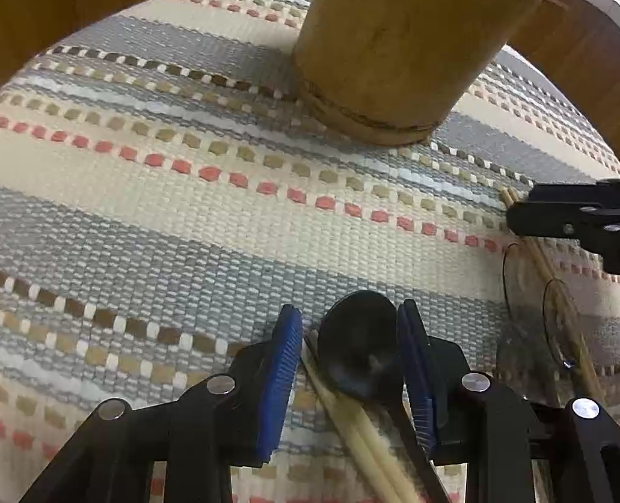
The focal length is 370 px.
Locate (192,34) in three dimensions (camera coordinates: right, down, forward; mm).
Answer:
(-72, -123, 180)

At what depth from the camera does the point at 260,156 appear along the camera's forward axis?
0.532 ft

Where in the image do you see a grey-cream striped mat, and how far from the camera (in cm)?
(112, 215), 13.4 cm

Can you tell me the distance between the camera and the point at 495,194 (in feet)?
0.644

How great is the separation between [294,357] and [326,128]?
4.64 inches

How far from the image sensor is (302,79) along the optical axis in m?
0.172

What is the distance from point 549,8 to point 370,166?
2.396 ft

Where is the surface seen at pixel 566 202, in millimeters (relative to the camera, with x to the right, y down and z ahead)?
(125, -22, 149)

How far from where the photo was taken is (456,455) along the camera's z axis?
6.1 centimetres

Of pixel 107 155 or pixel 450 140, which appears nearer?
pixel 107 155

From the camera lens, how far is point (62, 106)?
5.63 inches

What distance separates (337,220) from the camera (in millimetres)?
161

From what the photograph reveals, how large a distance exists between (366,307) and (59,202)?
13.0cm

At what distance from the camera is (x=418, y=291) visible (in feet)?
0.519

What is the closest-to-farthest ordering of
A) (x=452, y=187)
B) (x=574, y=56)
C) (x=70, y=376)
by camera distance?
(x=70, y=376)
(x=452, y=187)
(x=574, y=56)

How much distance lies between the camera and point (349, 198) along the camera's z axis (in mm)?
167

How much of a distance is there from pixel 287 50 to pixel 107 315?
169 mm

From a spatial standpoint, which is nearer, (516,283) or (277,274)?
(277,274)
